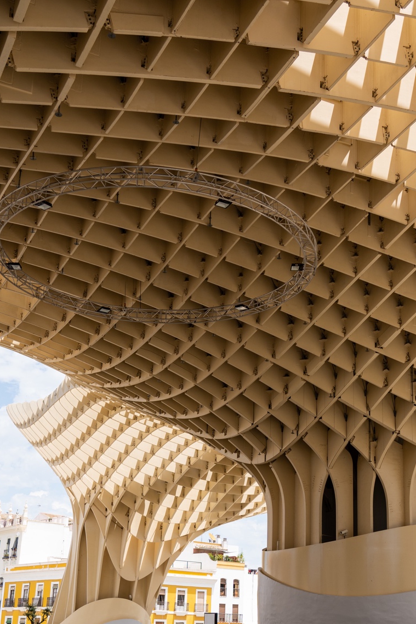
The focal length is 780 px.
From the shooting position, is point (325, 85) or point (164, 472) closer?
point (325, 85)

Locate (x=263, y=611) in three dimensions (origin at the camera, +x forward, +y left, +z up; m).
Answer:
(35.62, -2.58, -14.06)

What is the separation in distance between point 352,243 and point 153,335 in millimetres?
9051

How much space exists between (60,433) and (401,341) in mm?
33920

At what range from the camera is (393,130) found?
18.1 m

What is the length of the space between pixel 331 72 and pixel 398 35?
1449 millimetres

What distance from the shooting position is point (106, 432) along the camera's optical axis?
169 ft

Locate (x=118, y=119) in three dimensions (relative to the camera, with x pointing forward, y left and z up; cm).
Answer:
(1783, 195, 416)

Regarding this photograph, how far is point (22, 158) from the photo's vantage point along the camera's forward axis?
1936cm

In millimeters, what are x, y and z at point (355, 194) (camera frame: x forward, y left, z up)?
(20947, -3893, 3059)

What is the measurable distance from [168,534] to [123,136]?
43569 mm

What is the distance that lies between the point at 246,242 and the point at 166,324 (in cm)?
607

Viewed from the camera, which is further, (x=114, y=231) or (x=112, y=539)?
(x=112, y=539)

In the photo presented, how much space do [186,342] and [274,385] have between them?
174 inches

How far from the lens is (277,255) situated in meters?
23.6

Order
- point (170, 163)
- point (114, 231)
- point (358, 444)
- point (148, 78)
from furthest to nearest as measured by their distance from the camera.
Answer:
point (358, 444)
point (114, 231)
point (170, 163)
point (148, 78)

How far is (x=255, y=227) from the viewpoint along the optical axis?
74.5 feet

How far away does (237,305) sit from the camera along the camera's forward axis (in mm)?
24660

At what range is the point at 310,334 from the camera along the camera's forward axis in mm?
28549

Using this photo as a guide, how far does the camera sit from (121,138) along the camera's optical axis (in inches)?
741

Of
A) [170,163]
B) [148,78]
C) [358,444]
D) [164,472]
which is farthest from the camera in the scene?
[164,472]

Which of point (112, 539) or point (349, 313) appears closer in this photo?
point (349, 313)

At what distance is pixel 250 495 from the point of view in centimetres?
5756
